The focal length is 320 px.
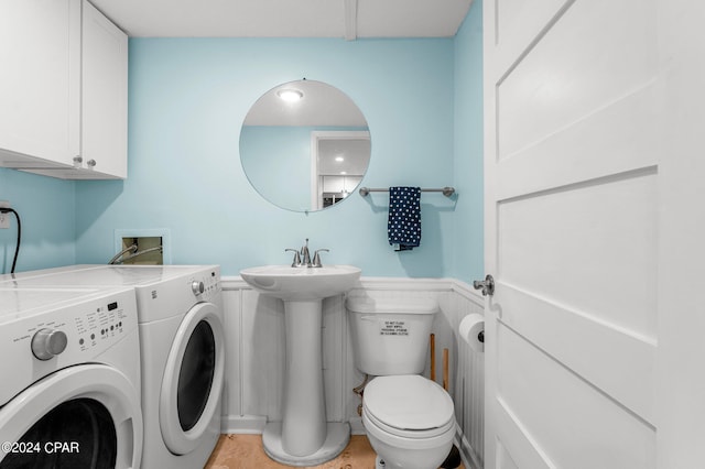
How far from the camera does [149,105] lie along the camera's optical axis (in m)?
1.80

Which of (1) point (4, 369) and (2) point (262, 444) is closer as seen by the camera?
(1) point (4, 369)

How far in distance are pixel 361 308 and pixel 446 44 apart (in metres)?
1.54

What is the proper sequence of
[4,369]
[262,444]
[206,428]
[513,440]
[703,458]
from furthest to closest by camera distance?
1. [262,444]
2. [206,428]
3. [513,440]
4. [4,369]
5. [703,458]

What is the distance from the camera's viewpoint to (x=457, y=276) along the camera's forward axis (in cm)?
171

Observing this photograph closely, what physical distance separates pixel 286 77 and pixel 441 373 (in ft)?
6.19

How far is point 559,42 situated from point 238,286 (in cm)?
169

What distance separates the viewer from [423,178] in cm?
180

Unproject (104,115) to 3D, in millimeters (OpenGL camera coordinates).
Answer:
(-1271, 612, -1616)

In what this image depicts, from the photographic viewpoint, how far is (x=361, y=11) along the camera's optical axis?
1.59 meters

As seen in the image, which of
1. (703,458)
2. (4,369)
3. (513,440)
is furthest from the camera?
(513,440)

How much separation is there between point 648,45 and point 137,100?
7.18 feet

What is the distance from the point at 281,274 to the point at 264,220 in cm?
57

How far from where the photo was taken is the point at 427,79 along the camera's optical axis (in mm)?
1794

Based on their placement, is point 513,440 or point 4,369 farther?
point 513,440

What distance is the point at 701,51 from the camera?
1.18 ft

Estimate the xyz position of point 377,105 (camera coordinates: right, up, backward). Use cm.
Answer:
(14, 74, -180)

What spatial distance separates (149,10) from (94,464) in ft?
6.35

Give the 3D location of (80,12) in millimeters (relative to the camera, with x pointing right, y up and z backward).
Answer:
(-1273, 1041, -1480)

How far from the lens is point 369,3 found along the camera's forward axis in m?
1.53

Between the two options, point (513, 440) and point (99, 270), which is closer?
point (513, 440)

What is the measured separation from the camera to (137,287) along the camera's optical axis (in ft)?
3.50

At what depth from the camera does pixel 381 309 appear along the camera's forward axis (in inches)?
61.9
